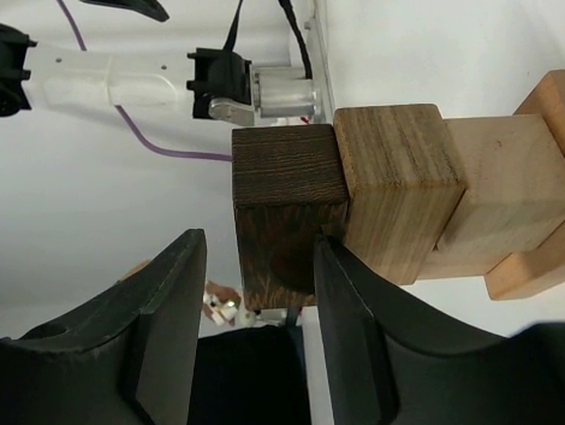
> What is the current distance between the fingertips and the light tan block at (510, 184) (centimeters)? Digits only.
7.4
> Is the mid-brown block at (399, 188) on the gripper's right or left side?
right
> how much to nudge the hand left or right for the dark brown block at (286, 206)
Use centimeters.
right 0.8
